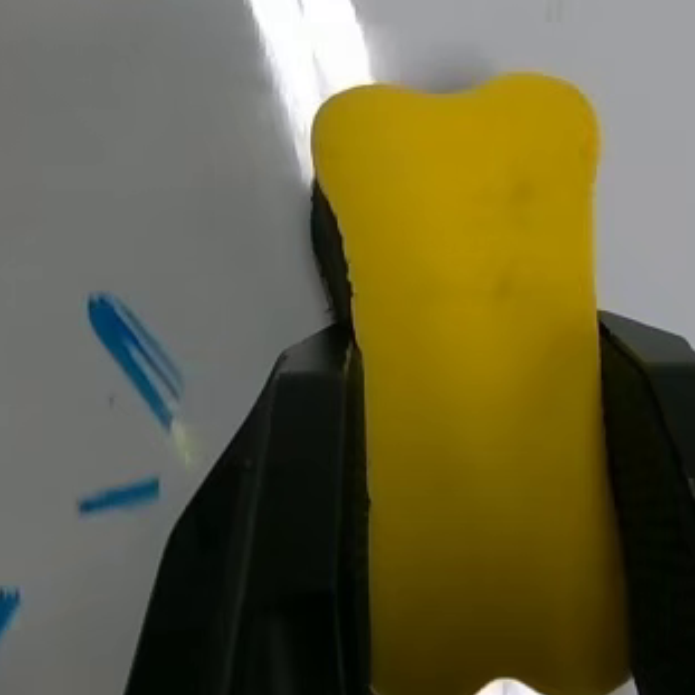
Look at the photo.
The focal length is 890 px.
(1) Can you estimate how wide the yellow eraser actually is?
Solution: 0.023 m.
(2) The yellow eraser — depth?
Solution: 0.089 m.
